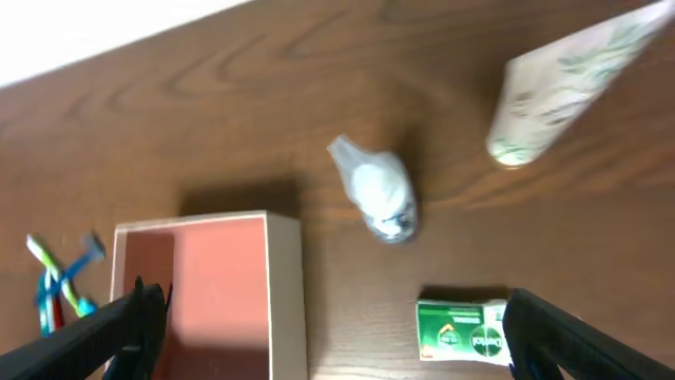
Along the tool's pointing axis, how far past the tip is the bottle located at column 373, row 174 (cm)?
Roughly 14.8cm ahead of the tips.
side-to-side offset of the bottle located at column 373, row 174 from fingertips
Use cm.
Approximately 2.6cm to the right.
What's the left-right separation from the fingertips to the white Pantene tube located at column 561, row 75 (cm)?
Maybe 12.8cm to the right.
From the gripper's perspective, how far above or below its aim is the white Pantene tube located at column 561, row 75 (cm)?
The white Pantene tube located at column 561, row 75 is 5.0cm up.
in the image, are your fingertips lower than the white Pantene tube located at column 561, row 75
Yes.
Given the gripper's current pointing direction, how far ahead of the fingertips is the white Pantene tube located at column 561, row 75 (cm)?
13.0cm or so.
